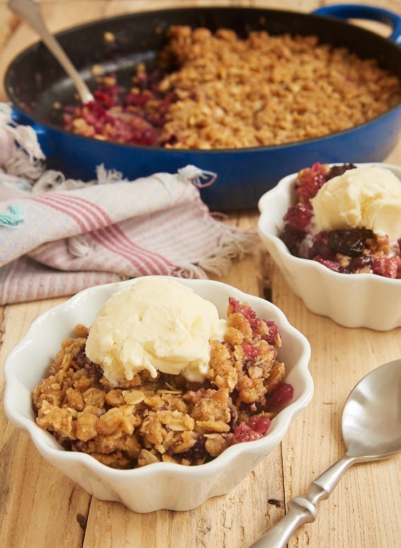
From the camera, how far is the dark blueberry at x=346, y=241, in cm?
About 43.6 cm from the camera.

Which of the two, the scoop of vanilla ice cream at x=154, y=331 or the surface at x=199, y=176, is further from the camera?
Farther: the surface at x=199, y=176

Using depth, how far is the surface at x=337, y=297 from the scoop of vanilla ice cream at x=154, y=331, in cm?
It's about 10.9 cm.

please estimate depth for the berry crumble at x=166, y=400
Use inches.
It's roughly 14.3 in from the lens.

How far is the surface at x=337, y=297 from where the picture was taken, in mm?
Estimated at 439 mm.

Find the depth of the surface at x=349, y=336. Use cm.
45.2 cm or so.

